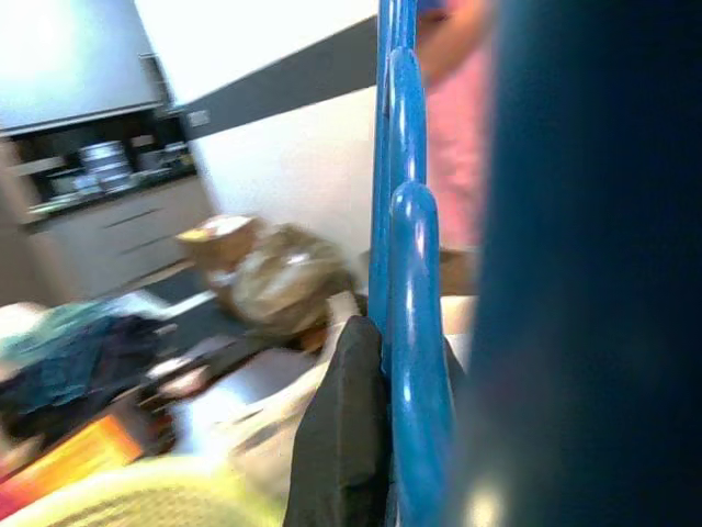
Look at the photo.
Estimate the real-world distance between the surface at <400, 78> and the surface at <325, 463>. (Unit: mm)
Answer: 84 mm
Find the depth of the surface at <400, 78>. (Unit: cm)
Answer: 10.4 cm
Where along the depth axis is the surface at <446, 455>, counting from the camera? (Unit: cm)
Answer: 7.4 cm
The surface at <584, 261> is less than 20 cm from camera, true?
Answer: yes
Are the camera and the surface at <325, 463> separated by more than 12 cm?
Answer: no
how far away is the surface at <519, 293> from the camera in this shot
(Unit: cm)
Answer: 8.6 cm
